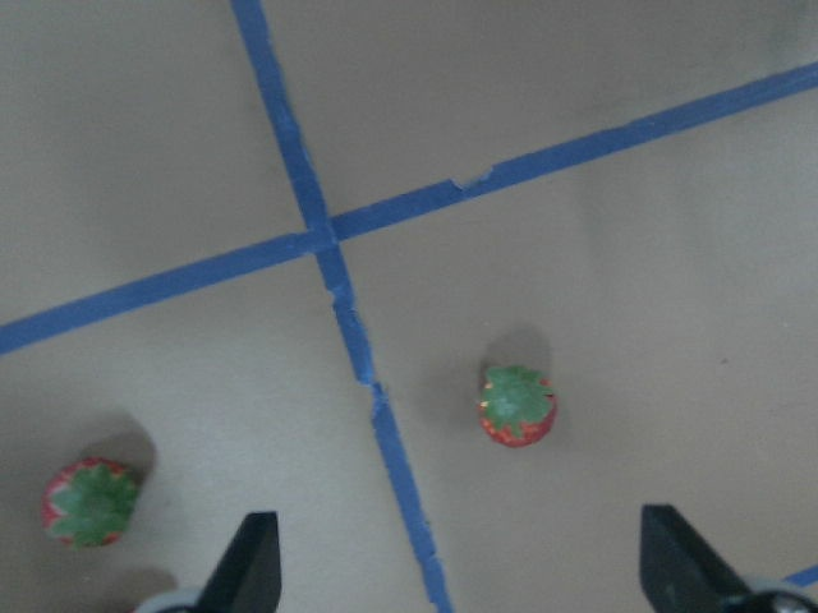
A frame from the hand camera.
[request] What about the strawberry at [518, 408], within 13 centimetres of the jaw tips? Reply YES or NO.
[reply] YES
